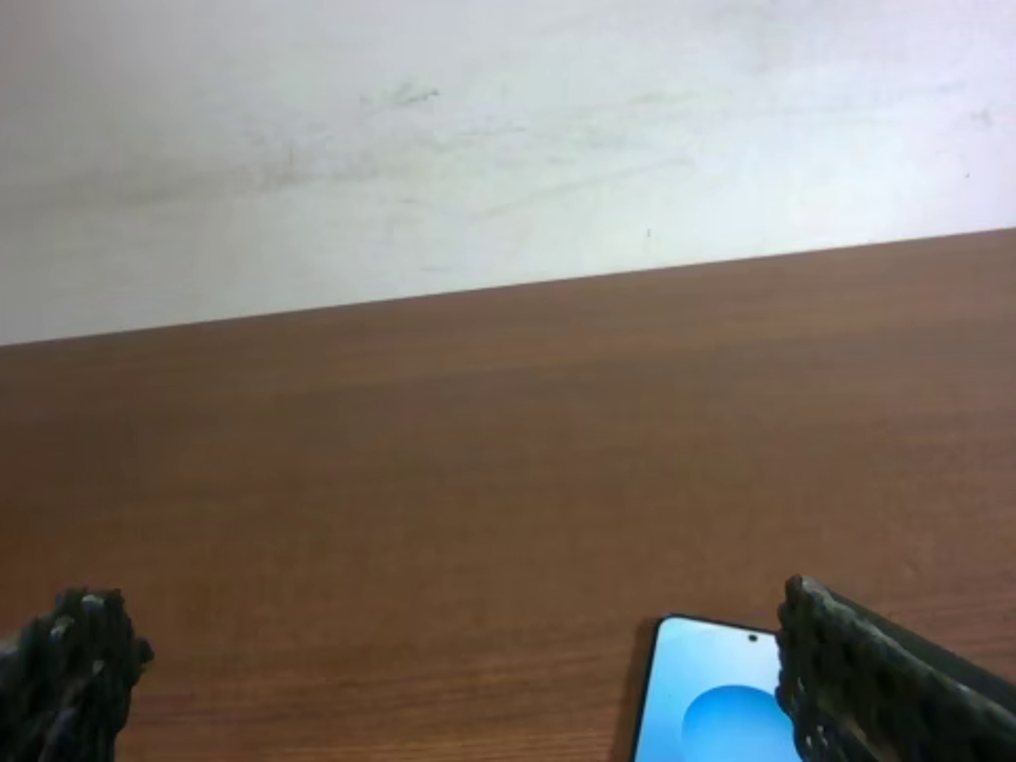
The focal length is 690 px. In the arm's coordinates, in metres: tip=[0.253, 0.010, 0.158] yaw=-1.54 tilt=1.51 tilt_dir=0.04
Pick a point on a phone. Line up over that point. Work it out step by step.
Phone: at (712, 718)
Where the gripper would land: below the picture
Offset right in the picture ≈ 0.072 m
Offset up in the picture ≈ 0.092 m
Picture right, in the arm's axes = (cos(yaw), sin(yaw)) = (cos(-1.54), sin(-1.54)) = (0.031, -1.000)
Picture up, in the arm's axes = (-sin(yaw), cos(yaw)) = (1.000, 0.031)
Move = offset right × picture right + offset up × picture up = 0.072 × (0.031, -1.000) + 0.092 × (1.000, 0.031) = (0.094, -0.069) m
Target = tip + move = (0.253, 0.010) + (0.094, -0.069) = (0.347, -0.059) m
Length of the move = √(0.094² + (-0.069)²) = 0.117 m
Lined up before moving (within 0.02 m)? 0.117 ≥ 0.02, so no
